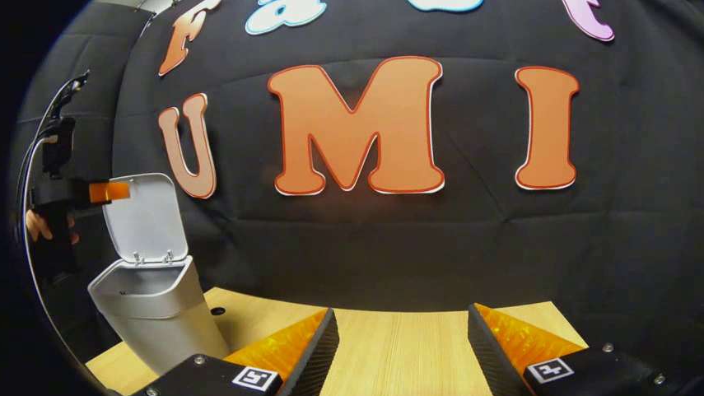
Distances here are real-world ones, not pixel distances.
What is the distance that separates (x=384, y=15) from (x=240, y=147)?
47.7 cm

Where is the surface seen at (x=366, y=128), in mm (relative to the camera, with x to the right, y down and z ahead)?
(26, -154, 491)

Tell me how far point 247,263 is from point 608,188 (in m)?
0.981

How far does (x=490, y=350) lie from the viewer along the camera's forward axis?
8.7 cm

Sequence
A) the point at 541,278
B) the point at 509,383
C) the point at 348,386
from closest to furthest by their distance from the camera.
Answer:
the point at 509,383, the point at 348,386, the point at 541,278

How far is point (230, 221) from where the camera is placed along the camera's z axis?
65.5cm

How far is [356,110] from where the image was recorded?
48.7cm

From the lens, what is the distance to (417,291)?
595mm

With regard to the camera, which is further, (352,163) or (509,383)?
(352,163)

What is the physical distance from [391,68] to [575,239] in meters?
0.616

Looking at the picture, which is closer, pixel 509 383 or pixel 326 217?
pixel 509 383

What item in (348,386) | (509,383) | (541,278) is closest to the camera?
(509,383)

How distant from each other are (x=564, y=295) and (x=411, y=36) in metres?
0.846

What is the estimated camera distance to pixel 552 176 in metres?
0.430

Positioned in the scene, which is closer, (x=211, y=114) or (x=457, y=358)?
(x=457, y=358)

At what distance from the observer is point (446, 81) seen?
436mm

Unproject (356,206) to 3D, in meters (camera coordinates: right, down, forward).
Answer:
(0.010, 0.020, 0.551)

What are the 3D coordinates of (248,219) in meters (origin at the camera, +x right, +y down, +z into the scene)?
(-0.269, 0.061, 0.635)

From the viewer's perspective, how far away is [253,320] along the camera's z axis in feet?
2.007

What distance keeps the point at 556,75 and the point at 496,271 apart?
0.534m

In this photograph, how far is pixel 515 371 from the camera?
0.062 m

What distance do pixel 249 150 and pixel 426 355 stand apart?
25.89 inches

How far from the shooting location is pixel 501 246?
0.508m
